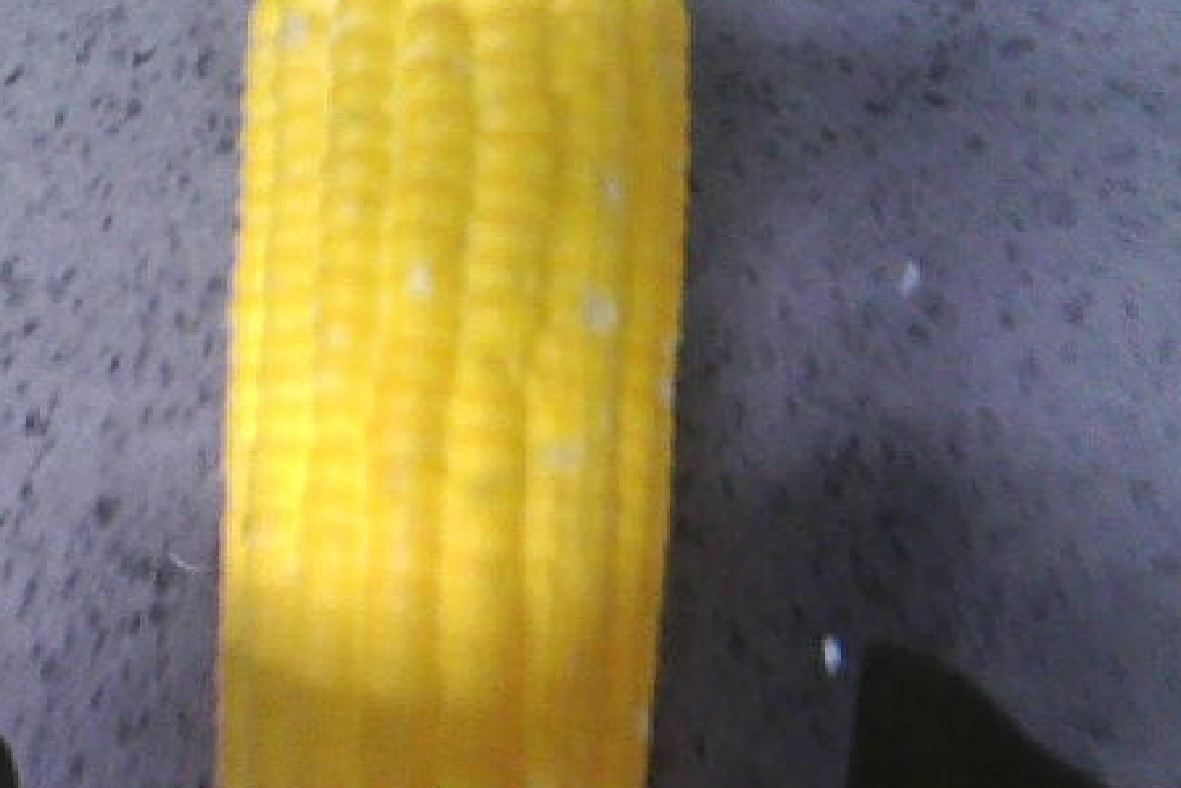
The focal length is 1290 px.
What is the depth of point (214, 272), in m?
0.17
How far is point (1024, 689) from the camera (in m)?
0.18
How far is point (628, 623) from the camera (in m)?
0.13
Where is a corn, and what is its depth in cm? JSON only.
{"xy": [454, 420], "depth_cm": 12.8}
